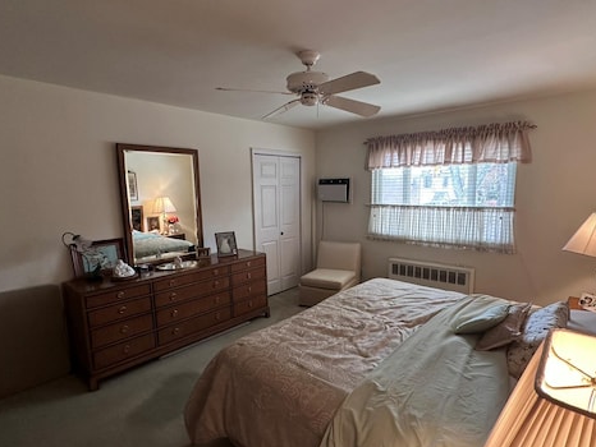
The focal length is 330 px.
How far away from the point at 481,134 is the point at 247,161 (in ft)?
8.86

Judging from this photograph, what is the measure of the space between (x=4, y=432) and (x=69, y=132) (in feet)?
7.29

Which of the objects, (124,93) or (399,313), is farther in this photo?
(124,93)

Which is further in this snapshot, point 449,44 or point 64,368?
point 64,368

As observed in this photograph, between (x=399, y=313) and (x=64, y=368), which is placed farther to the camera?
(x=64, y=368)

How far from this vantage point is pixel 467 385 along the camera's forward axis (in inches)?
56.0

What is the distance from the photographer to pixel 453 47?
81.2 inches

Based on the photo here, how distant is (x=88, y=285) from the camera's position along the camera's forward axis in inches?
105

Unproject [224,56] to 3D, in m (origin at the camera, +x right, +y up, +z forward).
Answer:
(-0.47, 1.08, 2.20)

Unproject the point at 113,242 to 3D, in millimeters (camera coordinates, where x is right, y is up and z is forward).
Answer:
(-1691, -178, 3098)

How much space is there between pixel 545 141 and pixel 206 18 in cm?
323

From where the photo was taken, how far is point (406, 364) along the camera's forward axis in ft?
5.26

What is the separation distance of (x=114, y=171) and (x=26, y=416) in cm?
199

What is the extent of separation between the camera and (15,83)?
101 inches

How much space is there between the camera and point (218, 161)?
3.89 metres

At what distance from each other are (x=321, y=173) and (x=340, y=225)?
33.8 inches

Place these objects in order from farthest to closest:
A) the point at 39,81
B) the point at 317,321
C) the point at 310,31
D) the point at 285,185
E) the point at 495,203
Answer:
1. the point at 285,185
2. the point at 495,203
3. the point at 39,81
4. the point at 317,321
5. the point at 310,31

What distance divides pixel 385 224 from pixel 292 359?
2.96 m

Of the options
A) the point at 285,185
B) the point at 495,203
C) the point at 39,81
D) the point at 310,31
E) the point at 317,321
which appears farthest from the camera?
the point at 285,185

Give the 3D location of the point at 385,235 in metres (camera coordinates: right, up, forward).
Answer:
(1.19, -0.17, 4.33)

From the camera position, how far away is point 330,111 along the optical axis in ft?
12.4

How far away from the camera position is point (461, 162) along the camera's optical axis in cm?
359

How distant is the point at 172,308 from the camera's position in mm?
3008
